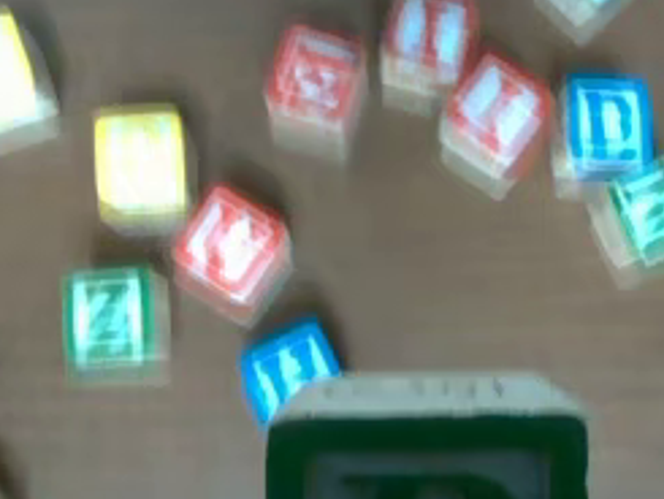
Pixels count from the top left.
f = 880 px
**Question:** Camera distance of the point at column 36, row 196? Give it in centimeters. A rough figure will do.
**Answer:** 34 centimeters

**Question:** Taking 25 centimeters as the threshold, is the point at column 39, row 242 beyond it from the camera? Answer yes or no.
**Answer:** yes

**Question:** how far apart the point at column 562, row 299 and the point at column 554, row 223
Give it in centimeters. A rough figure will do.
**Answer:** 3 centimeters

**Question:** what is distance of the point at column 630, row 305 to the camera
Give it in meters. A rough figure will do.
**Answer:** 0.33 meters

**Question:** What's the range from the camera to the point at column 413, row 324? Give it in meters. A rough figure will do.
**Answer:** 0.33 meters

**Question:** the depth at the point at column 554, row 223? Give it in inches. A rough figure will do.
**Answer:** 13 inches

